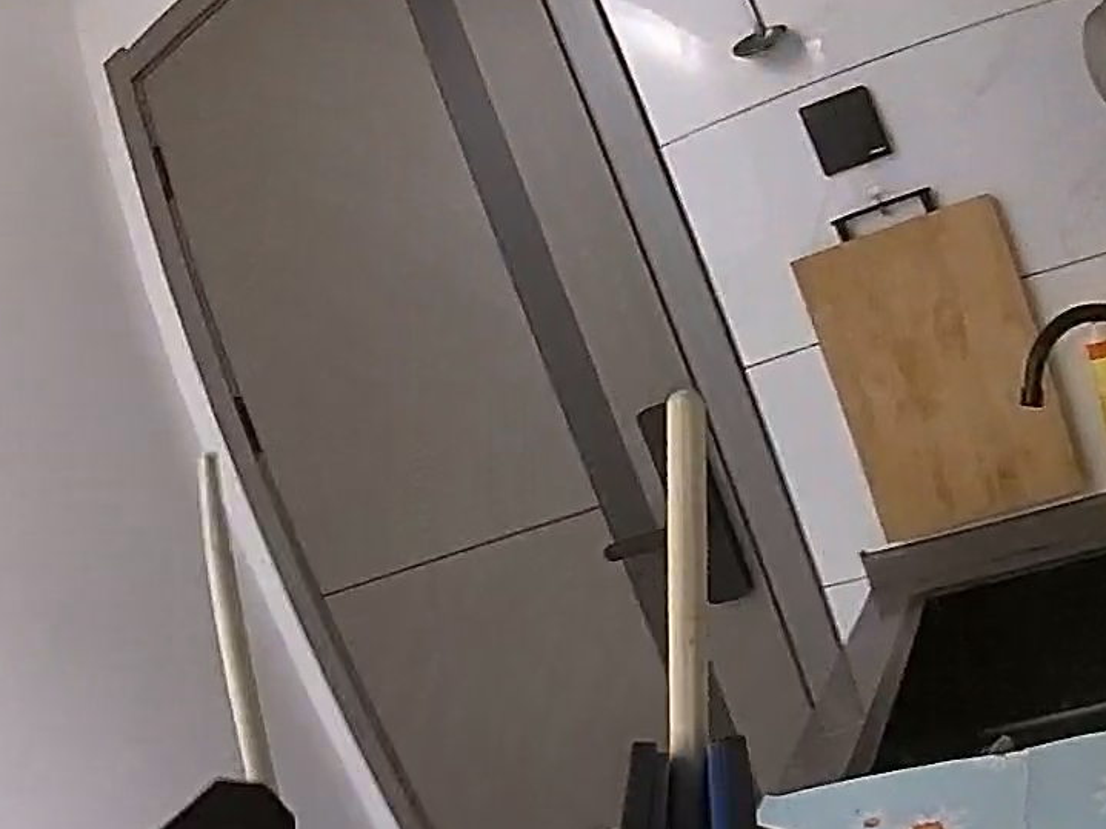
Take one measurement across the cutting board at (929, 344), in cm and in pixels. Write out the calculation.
Physical span ≈ 36.2 cm
Opposite edges: (892, 225), (984, 517)
Apparent span = √((984 − 892)² + (517 − 225)²) = 306 px
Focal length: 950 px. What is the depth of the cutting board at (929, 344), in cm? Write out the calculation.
Distance from the camera = focal length × physical span / apparent span = 950 × 36.2 / 306 = 112.4 cm
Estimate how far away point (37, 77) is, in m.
1.291
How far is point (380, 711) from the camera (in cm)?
161.6
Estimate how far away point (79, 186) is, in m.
1.368
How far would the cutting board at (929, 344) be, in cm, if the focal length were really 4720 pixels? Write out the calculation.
Distance from the camera = focal length × physical span / apparent span = 4720 × 36.2 / 306 = 558.4 cm
